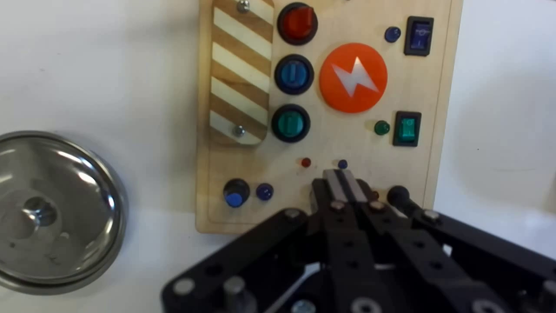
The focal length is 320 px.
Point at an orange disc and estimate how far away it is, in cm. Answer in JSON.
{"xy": [354, 72], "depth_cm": 18.2}
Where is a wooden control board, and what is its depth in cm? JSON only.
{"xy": [244, 48], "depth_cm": 17.3}
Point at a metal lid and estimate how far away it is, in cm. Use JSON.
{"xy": [62, 203], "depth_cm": 18.3}
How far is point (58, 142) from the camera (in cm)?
17.6
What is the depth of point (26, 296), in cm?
21.9
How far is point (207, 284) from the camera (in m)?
0.087
